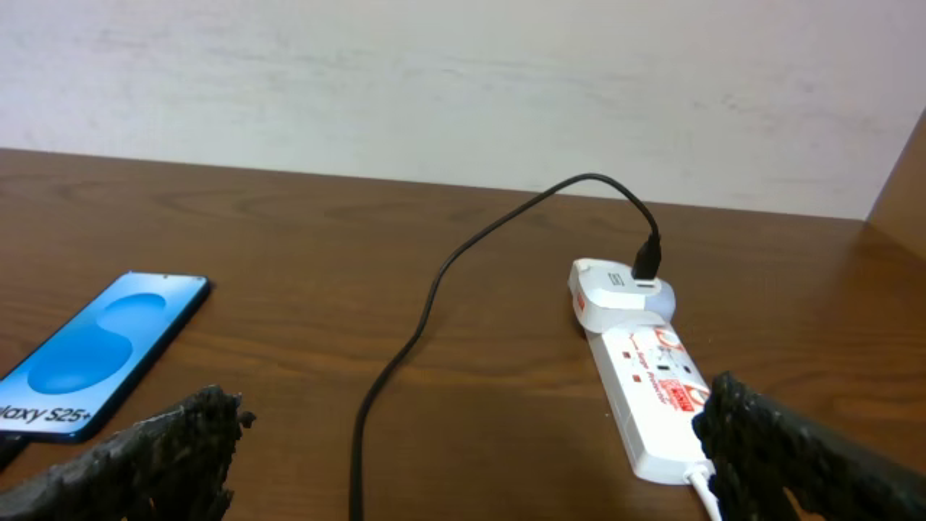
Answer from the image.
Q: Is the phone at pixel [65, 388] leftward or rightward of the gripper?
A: Left.
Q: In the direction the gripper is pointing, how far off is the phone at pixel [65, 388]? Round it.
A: Roughly 0.15 m.
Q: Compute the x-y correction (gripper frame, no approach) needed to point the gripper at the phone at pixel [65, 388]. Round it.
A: Left: 0.24 m, then down: 0.12 m.
